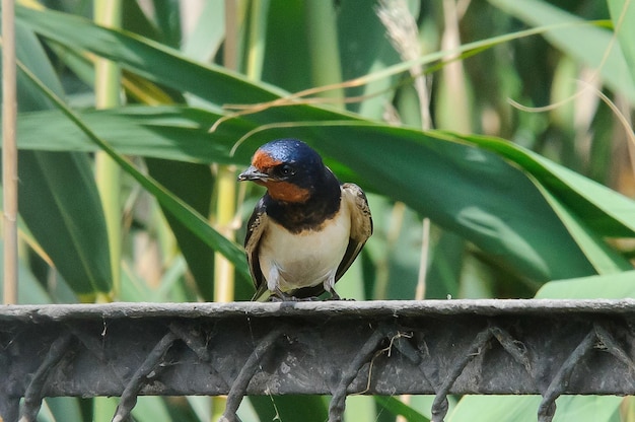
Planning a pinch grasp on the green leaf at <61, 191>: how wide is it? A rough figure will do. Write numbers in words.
Four centimetres.

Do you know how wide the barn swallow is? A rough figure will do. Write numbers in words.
Seven centimetres.

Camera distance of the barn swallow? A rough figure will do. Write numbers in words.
Eighty-three centimetres.

